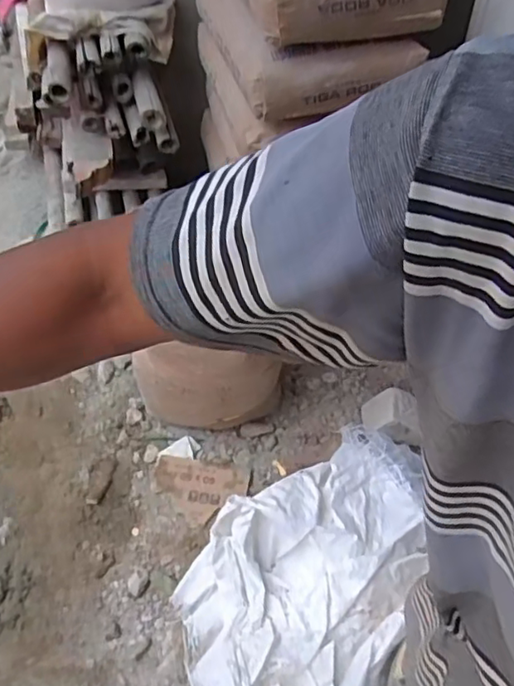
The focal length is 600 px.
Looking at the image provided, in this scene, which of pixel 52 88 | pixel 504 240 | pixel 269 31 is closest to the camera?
pixel 504 240

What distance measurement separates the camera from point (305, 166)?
0.853 ft

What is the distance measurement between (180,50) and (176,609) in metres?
1.34

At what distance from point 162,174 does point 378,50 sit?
770mm

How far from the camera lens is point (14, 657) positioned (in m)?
1.31

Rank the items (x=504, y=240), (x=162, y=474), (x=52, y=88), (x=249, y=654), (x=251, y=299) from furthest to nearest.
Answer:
(x=162, y=474) → (x=52, y=88) → (x=249, y=654) → (x=251, y=299) → (x=504, y=240)

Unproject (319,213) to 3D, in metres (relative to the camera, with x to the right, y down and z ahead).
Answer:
(0.027, -0.055, 0.248)

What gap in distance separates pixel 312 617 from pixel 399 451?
0.38 meters

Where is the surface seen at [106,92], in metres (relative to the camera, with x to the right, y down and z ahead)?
(-0.378, -0.633, 1.470)

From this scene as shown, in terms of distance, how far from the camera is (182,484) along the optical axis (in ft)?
4.79

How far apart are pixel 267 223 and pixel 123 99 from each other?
4.600 feet

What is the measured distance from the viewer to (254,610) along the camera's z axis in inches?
48.98

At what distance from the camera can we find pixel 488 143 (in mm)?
201

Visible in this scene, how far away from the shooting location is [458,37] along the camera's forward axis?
1.13 m

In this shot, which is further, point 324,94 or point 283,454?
point 283,454

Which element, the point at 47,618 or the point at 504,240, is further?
the point at 47,618

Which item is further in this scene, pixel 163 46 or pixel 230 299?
pixel 163 46

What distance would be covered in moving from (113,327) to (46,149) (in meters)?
1.64

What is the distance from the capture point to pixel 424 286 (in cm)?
24.1

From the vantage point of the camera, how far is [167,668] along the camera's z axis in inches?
49.49

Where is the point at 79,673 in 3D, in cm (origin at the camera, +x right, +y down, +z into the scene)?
(-34.7, 64.4, 127.9)

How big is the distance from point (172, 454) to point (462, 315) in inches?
52.10

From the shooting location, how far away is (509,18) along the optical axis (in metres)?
0.98
